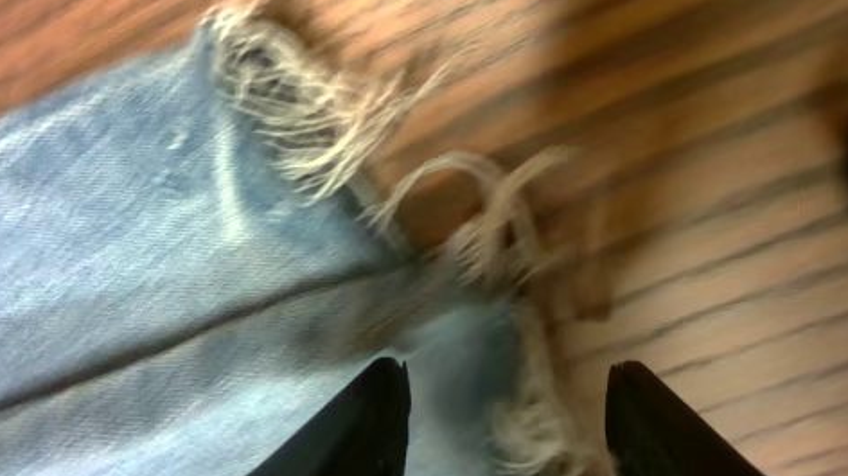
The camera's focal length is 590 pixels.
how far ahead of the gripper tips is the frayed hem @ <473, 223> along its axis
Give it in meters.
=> 0.017 meters
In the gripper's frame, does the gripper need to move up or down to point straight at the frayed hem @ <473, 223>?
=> up
